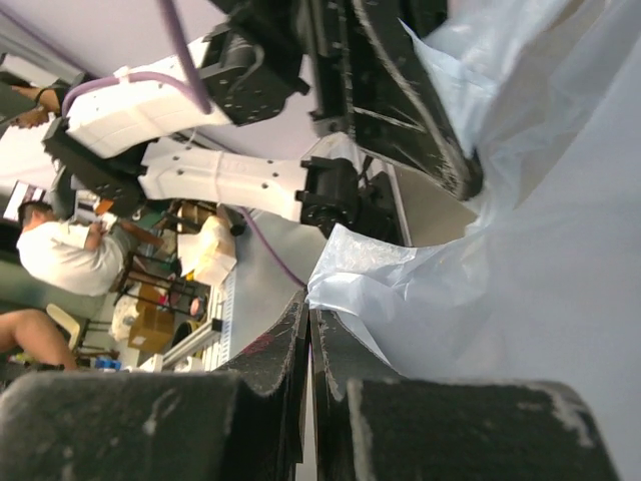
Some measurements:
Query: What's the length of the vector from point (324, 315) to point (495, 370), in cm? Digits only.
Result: 31.5
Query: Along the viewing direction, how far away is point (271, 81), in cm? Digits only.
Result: 29.0
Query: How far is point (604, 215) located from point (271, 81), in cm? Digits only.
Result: 30.2
